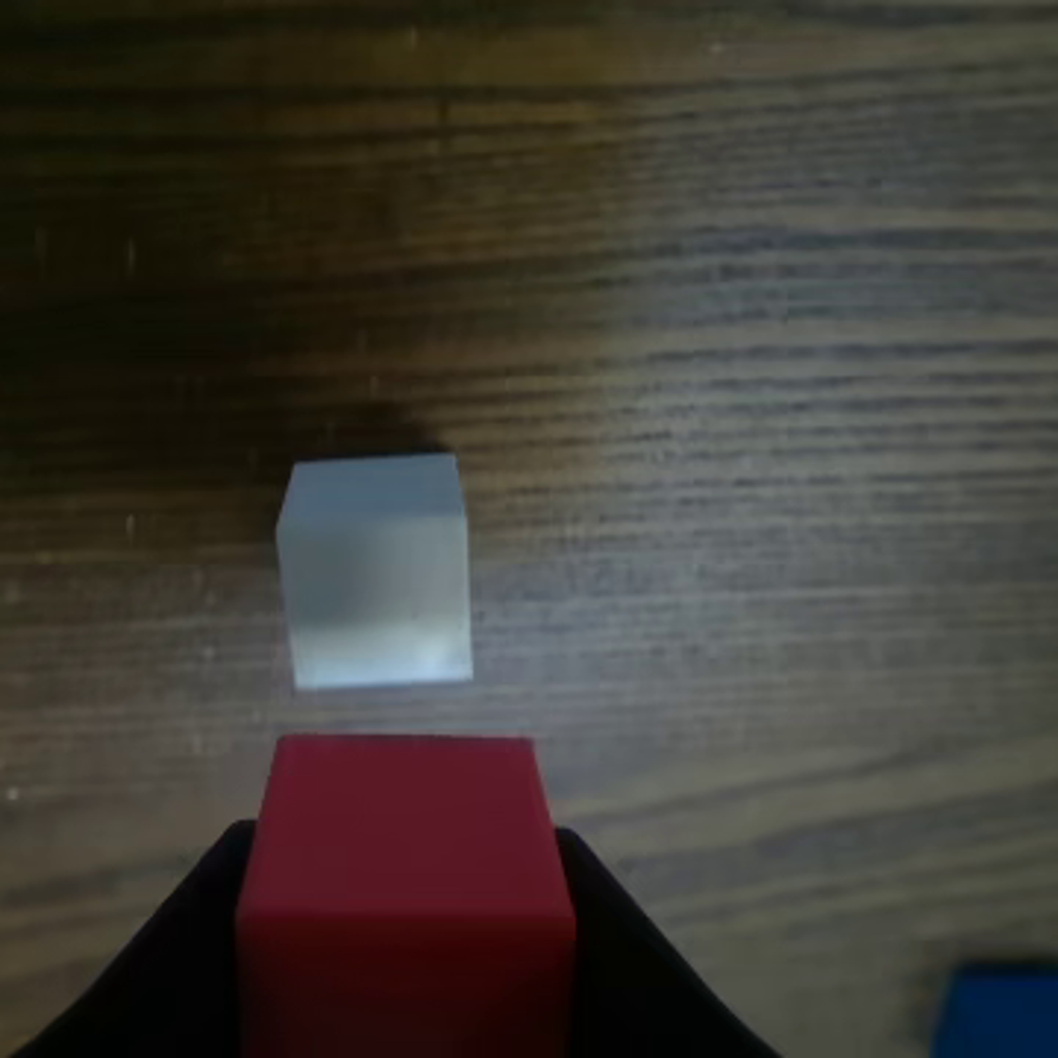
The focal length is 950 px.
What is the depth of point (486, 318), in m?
0.144
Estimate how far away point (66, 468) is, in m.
0.152
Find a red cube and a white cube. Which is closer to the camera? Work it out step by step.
Red cube: at (409, 871), depth ~ 7.7 cm
White cube: at (374, 574), depth ~ 13.0 cm
Comparison: 7.7 < 13.0
Answer: red cube
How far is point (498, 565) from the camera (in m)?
0.159
